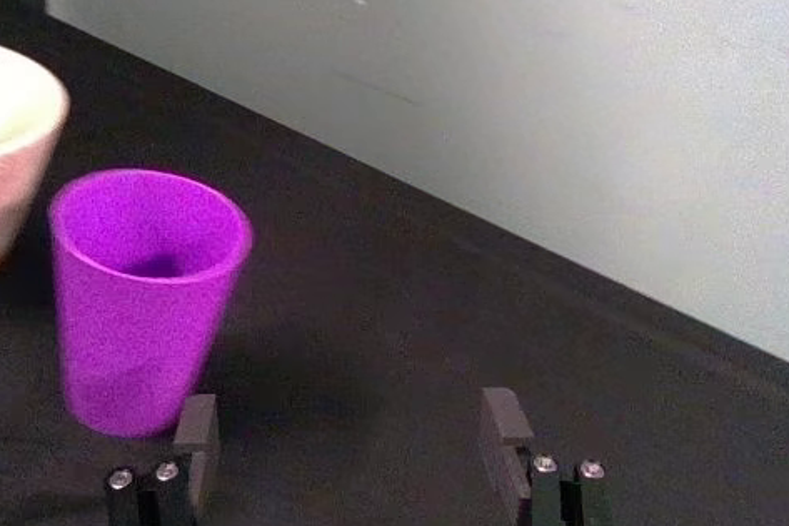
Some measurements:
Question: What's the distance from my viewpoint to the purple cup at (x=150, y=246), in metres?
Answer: 0.257 metres

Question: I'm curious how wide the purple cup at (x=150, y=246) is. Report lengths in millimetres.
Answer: 56 millimetres

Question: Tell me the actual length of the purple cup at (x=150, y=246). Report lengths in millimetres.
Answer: 95 millimetres

